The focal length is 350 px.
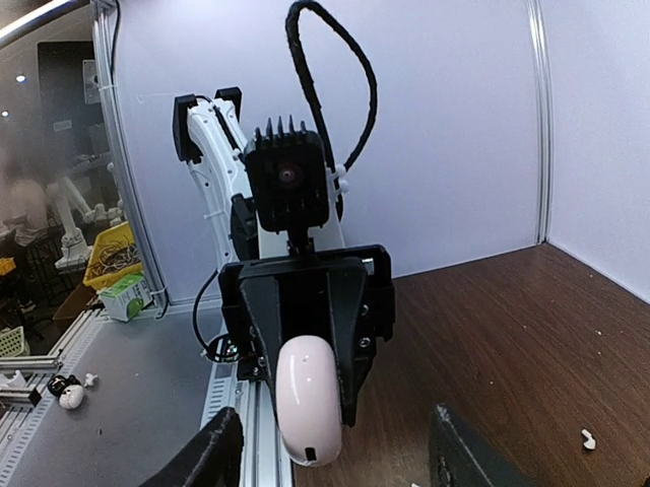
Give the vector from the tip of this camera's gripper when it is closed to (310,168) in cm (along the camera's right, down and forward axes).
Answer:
(-1.0, -8.7, 5.8)

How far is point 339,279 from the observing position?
17.2cm

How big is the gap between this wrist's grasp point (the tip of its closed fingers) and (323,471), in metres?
0.332

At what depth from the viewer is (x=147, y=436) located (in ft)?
1.305

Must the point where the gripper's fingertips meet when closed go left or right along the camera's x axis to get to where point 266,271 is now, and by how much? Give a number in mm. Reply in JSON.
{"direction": "left", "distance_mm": 36}

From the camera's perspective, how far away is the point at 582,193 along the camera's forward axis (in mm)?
678

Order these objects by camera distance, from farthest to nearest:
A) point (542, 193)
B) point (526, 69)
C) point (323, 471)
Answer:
point (542, 193) → point (526, 69) → point (323, 471)

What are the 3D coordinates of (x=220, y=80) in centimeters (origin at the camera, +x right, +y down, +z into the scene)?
(-22.1, -32.7, 62.6)

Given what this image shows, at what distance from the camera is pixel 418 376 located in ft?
1.546

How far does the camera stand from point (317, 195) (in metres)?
0.161

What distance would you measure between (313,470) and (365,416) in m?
0.104

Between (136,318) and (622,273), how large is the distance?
1137 mm

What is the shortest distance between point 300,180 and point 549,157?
2.868 feet

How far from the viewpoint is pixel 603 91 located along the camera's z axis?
536 mm

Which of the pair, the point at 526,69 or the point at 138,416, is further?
the point at 526,69

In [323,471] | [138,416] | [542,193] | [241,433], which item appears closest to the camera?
[241,433]

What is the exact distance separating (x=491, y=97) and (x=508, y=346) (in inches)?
22.39

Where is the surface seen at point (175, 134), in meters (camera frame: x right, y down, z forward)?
(-0.226, -0.156, 0.454)

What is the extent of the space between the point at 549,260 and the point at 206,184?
75.6 cm

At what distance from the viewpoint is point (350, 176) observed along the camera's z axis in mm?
734

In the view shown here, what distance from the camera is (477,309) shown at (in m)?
0.598

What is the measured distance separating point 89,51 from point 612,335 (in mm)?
1275

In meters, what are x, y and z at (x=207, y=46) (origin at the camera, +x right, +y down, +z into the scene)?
(-0.249, -0.398, 0.596)

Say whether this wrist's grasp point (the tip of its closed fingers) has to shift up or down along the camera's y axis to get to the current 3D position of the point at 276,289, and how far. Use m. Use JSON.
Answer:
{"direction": "up", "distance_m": 0.031}

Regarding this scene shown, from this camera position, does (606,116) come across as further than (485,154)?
No

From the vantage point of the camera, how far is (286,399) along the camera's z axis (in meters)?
0.100
